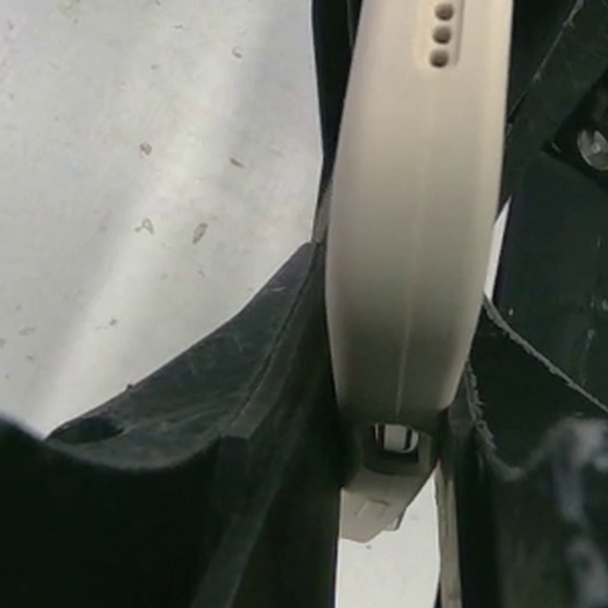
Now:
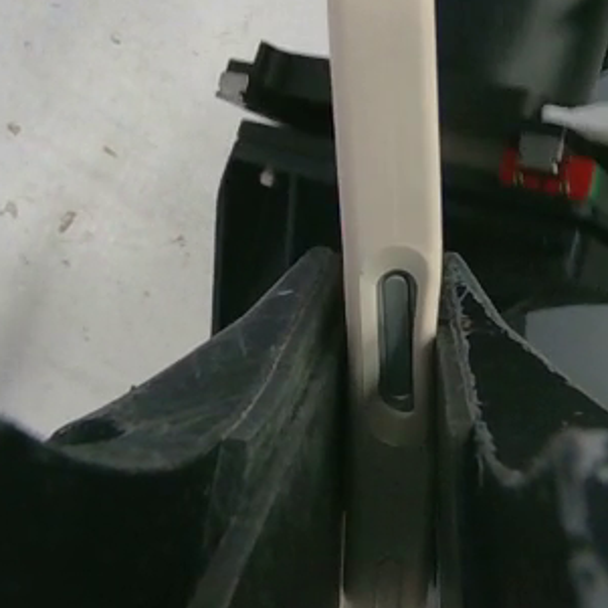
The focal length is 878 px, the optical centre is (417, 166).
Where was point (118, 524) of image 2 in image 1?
on the gripper
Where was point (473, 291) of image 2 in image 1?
moved
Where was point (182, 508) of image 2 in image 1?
on the gripper
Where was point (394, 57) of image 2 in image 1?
moved
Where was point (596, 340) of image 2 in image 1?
out of view
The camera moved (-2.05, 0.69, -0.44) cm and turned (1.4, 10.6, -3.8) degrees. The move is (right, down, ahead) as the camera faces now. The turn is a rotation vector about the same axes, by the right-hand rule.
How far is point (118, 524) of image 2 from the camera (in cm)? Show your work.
Same point in image 1: it moves with the camera, so can't triangulate
Estimated depth ≈ 4.6 cm
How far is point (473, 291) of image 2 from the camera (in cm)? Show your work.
Same point in image 1: it moved, so can't triangulate
Estimated depth ≈ 11.9 cm
